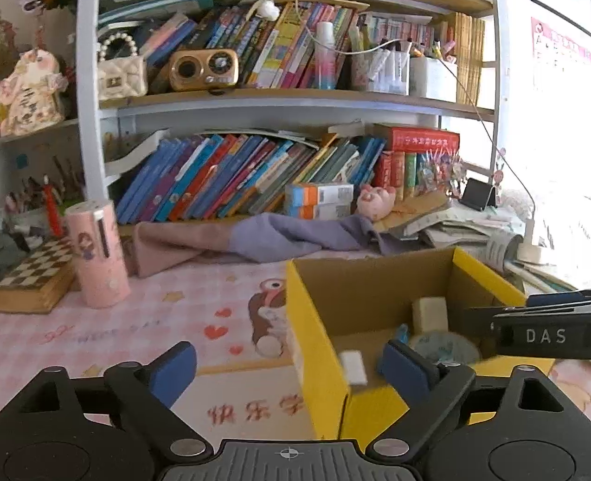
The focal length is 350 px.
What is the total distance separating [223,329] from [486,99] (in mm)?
855

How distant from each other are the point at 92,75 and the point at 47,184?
0.870 feet

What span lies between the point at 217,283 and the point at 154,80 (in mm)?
455

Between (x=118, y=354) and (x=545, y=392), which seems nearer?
(x=545, y=392)

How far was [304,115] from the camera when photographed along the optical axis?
0.915 meters

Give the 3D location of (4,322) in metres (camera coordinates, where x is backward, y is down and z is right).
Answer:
(-0.434, 0.133, -0.509)

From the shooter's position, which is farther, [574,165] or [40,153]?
[574,165]

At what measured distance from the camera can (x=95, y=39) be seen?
52.8 centimetres

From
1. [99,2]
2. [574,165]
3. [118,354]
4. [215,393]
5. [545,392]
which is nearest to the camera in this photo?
[545,392]

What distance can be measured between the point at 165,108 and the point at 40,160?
0.489 m

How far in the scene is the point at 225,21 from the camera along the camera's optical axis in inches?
25.23

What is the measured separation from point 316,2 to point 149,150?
503 mm

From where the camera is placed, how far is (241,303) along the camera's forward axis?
0.533m

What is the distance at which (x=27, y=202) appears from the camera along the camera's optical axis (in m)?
0.743

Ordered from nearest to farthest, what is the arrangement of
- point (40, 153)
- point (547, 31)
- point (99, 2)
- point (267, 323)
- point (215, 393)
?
point (215, 393) → point (267, 323) → point (99, 2) → point (40, 153) → point (547, 31)

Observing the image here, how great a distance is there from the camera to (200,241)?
0.645 m

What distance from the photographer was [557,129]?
44.02 inches

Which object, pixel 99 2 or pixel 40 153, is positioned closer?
pixel 99 2

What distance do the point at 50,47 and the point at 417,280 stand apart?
1.008 metres

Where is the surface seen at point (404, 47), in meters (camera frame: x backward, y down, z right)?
(-0.637, -0.417, 0.232)

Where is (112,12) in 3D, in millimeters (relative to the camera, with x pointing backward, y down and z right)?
(-521, -472, -369)

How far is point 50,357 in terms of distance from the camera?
0.377 meters

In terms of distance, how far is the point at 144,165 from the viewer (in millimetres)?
730
